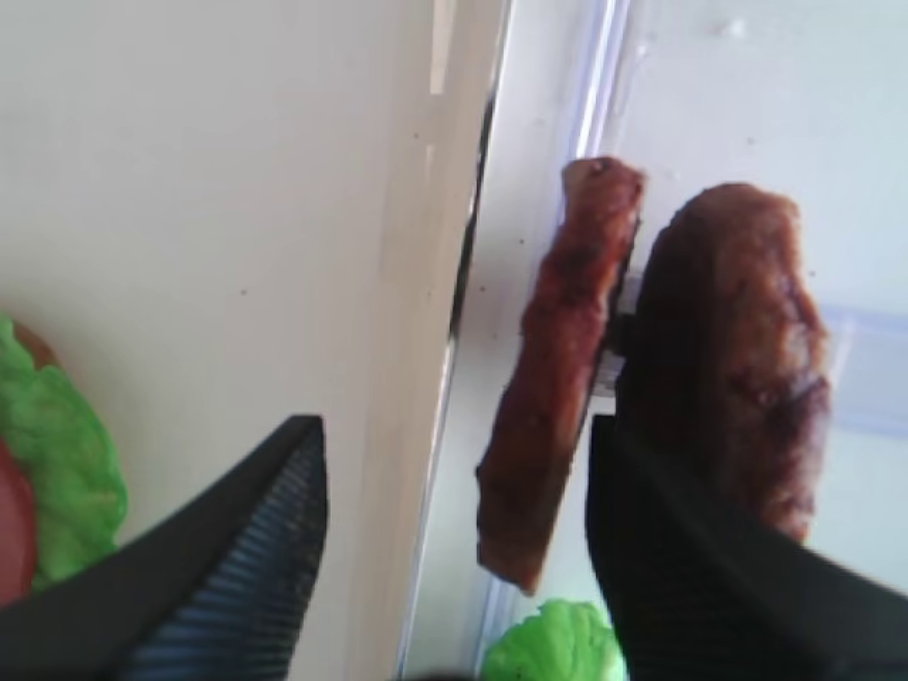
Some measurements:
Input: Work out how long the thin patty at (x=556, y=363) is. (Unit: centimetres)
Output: The span of the thin patty at (x=556, y=363) along its longest direction is 7.7 cm.
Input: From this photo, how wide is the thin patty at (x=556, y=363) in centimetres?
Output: The width across the thin patty at (x=556, y=363) works out to 1.2 cm.
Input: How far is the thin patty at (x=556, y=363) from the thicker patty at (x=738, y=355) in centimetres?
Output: The real-world distance between the thin patty at (x=556, y=363) and the thicker patty at (x=738, y=355) is approximately 2.7 cm.
